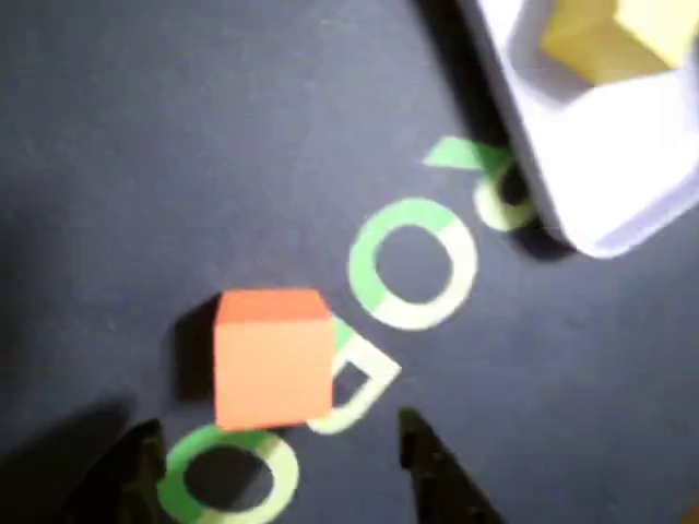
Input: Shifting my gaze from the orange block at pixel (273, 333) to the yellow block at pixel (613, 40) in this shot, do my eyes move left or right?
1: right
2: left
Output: 1
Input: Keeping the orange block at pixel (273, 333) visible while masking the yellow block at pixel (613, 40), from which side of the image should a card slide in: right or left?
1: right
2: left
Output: 1
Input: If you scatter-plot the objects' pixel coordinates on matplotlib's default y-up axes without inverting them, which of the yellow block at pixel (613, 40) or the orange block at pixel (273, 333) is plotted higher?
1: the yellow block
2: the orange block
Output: 2
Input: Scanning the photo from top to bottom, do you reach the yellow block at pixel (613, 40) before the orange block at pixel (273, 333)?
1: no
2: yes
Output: 2
